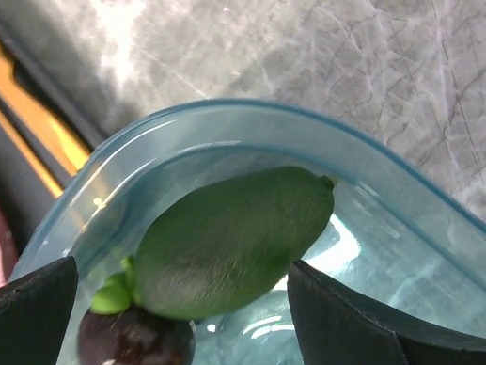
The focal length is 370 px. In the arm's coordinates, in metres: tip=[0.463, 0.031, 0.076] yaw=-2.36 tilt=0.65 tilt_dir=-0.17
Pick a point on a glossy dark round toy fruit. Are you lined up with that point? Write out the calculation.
Glossy dark round toy fruit: pixel (135, 353)
Spot straight below the gripper: (186, 263)
Offset right in the image ≈ -0.027 m
Offset up in the image ≈ -0.054 m
Image right, in the arm's axes = (cos(yaw), sin(yaw)) = (cos(-2.36), sin(-2.36)) = (-0.710, -0.704)
Image up, in the arm's axes = (-sin(yaw), cos(yaw)) = (0.704, -0.710)
Move = offset right · image right + offset up · image up = -0.027 · (-0.710, -0.704) + (-0.054) · (0.704, -0.710) = (-0.019, 0.057) m
Goal = tip + move = (0.463, 0.031) + (-0.019, 0.057) = (0.444, 0.088) m
Distance to move = √((-0.019)² + 0.057²) = 0.060 m
Lined up (within 0.02 m)? 0.060 ≥ 0.02, so no
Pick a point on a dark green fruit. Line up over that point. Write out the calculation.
Dark green fruit: pixel (229, 239)
Spot straight below the gripper: (186, 263)
Offset right in the image ≈ 0.018 m
Offset up in the image ≈ 0.013 m
Image right, in the arm's axes = (cos(yaw), sin(yaw)) = (cos(-2.36), sin(-2.36)) = (-0.710, -0.704)
Image up, in the arm's axes = (-sin(yaw), cos(yaw)) = (0.704, -0.710)
Move = offset right · image right + offset up · image up = 0.018 · (-0.710, -0.704) + 0.013 · (0.704, -0.710) = (-0.004, -0.022) m
Goal = tip + move = (0.463, 0.031) + (-0.004, -0.022) = (0.459, 0.009) m
Distance to move = √((-0.004)² + (-0.022)²) = 0.022 m
Lined up already (within 0.02 m)? 0.022 ≥ 0.02, so no
